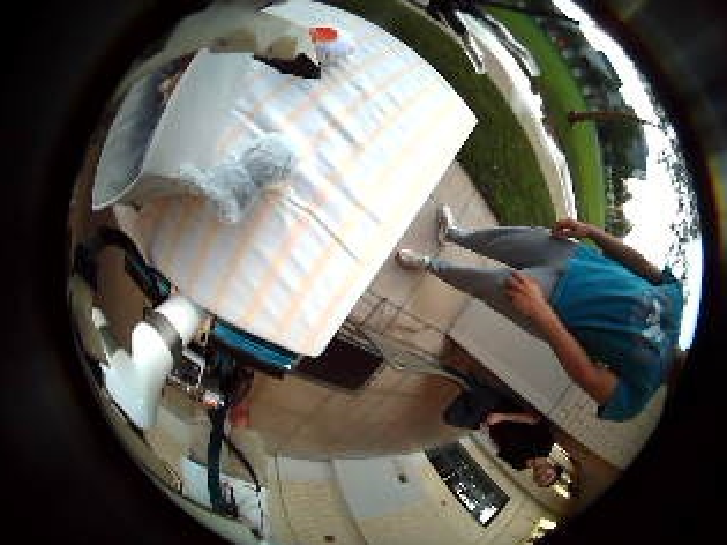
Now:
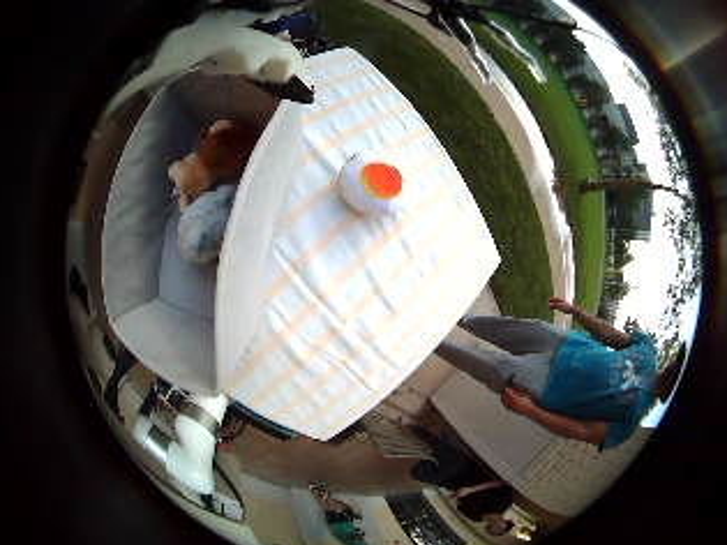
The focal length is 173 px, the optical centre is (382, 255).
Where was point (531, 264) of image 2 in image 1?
[529, 186]
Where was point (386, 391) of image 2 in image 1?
[372, 263]
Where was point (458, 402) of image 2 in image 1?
[478, 333]
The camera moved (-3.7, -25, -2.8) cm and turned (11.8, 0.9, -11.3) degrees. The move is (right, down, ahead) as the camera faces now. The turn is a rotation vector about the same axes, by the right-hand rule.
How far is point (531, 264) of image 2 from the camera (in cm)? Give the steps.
Match in image 1: (529, 186)
Lens distortion: too large to triangulate
Depth by eye ~ 182.5 cm
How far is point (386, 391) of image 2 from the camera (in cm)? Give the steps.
Match in image 1: (372, 263)
Lens distortion: too large to triangulate
Depth by eye ~ 35.1 cm
